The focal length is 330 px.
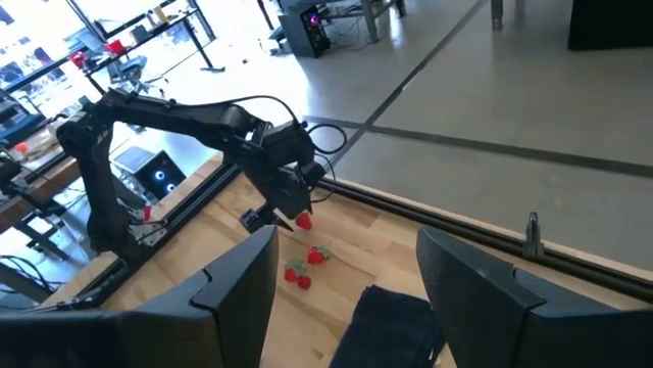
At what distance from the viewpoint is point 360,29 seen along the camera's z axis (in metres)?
3.614

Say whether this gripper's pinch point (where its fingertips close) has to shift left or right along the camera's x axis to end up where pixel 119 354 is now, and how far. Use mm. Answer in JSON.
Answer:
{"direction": "left", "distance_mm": 32}

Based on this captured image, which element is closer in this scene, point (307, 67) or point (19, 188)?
point (19, 188)

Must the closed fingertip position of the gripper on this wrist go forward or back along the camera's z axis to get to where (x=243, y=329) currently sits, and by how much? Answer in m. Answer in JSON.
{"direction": "back", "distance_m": 0.041}

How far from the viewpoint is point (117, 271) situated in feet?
2.581

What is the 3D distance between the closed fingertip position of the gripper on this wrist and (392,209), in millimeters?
540

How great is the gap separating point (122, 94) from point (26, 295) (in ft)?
5.424

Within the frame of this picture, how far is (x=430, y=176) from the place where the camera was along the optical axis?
188.4cm

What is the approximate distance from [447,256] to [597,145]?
204.5cm

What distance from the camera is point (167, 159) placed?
2217 millimetres

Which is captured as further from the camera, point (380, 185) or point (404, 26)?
point (404, 26)

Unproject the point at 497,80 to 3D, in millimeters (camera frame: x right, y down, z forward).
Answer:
(1203, -707, 2305)

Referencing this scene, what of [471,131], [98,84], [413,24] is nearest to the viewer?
[471,131]

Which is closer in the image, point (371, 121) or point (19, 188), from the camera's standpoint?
point (19, 188)

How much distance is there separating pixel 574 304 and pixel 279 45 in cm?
468.5

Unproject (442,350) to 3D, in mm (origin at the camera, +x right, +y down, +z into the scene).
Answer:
(156, 223, 438)

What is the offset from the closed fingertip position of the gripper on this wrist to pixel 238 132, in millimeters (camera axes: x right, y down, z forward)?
(-147, -97, 417)

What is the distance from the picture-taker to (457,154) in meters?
1.927

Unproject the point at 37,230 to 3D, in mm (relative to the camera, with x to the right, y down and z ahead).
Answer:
(-2298, 389, 2632)

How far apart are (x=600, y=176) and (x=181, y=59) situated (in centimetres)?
512.8

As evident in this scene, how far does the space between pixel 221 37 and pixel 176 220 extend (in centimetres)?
492.5

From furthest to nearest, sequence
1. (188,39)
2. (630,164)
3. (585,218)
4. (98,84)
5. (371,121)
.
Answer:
(188,39) → (98,84) → (371,121) → (630,164) → (585,218)

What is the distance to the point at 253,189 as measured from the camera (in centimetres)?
85.7

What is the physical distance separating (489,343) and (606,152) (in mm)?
2021

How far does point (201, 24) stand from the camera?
4827 millimetres

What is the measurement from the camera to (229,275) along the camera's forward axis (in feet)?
0.227

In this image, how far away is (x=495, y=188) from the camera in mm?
1672
